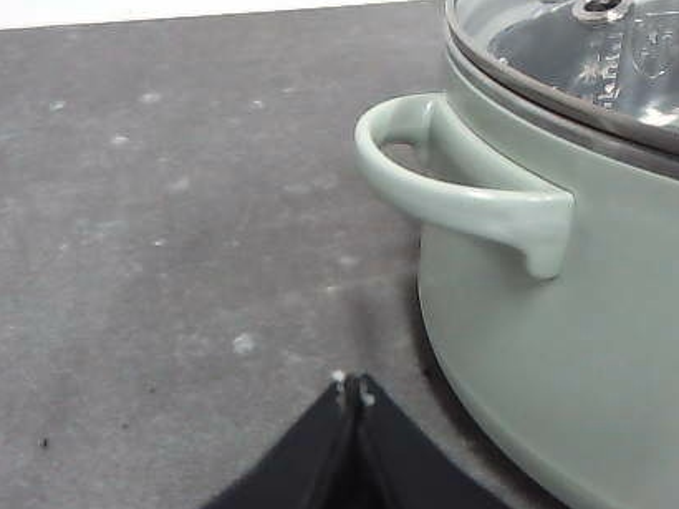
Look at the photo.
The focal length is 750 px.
- Who is nearer to the camera, the counter at 62,216 or the spot at 623,156? Answer in a sentence.
- The spot at 623,156 sits closer.
- As seen in the photo, which lies farther from the camera: the spot at 257,295 or the spot at 484,276? Answer in a sentence.
- It's the spot at 257,295.
- whats closer to the camera the spot at 386,17 or the spot at 558,309
Answer in a sentence.
- The spot at 558,309 is the nearer one.
